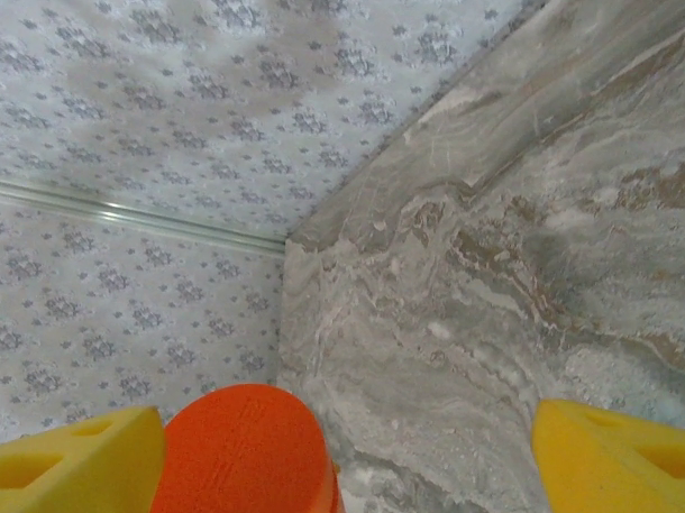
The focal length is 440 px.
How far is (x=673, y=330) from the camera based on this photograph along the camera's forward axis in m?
0.243

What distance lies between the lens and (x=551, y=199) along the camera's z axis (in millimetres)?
332

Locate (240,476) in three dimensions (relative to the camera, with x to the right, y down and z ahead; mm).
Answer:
(-26, 56, 110)

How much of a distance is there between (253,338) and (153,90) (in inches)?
18.96

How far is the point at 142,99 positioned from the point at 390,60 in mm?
304

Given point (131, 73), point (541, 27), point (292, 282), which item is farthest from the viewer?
point (292, 282)

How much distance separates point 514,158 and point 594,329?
16.0 centimetres

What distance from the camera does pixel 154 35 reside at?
44.6 centimetres

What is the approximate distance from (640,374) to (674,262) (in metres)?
0.068

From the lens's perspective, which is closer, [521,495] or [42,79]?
[521,495]

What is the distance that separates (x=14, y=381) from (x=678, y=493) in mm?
812

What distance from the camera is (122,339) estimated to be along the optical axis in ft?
2.409

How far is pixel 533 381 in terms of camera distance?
12.45 inches

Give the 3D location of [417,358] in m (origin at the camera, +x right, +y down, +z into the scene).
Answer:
(0.075, 0.103, 0.439)

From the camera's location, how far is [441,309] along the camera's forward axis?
16.53 inches

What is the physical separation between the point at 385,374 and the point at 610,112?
1.063 feet

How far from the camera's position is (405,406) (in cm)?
44.0

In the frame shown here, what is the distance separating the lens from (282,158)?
648 millimetres

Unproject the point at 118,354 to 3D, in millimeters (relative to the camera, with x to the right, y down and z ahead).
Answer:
(-373, 163, 725)

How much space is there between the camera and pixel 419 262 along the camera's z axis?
1.533ft

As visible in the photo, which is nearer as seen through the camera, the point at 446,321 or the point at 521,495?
the point at 521,495

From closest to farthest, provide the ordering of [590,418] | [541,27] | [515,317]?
[590,418] → [515,317] → [541,27]

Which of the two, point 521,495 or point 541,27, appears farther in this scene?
point 541,27
